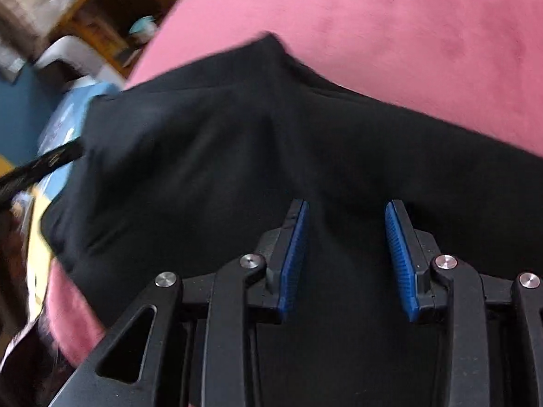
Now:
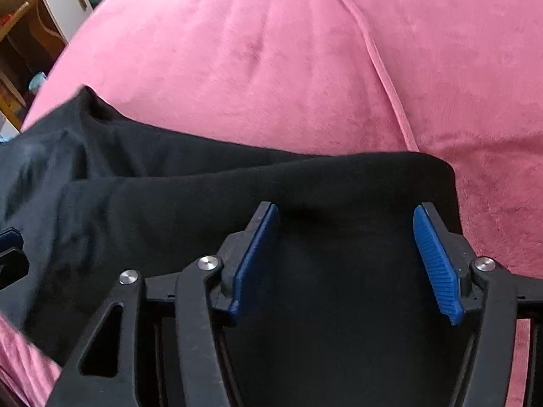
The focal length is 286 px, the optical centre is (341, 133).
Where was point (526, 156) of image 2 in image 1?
out of view
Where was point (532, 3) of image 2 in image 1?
out of view
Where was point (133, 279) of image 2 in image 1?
on the gripper
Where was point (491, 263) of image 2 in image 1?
on the gripper
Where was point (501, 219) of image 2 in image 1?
out of view
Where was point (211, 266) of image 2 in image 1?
on the gripper
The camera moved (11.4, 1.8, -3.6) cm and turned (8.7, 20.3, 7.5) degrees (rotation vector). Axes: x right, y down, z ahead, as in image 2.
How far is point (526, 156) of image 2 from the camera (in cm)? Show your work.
Same point in image 1: out of view, so can't triangulate
Depth: about 15.5 cm
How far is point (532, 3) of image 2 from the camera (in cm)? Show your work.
Same point in image 1: out of view, so can't triangulate
Depth: about 27.6 cm
